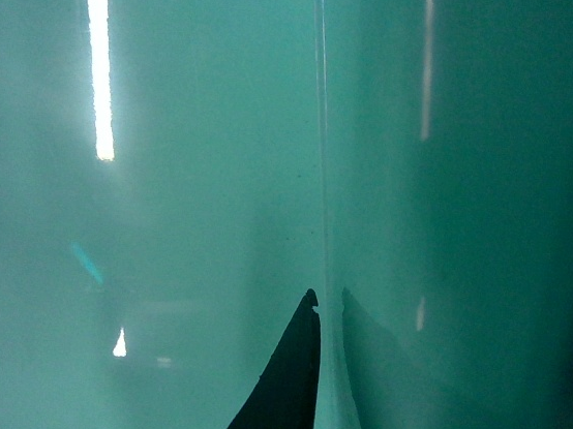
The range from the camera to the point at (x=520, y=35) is 6.2 centimetres.
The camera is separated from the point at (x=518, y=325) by 7.0 centimetres.
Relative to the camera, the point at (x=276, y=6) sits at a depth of 11.1 centimetres.
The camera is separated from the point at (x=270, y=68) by 11.4 centimetres.
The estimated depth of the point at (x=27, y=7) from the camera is 11.5 centimetres.
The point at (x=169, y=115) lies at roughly 11.6 centimetres from the camera.
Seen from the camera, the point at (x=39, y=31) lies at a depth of 11.5 centimetres.
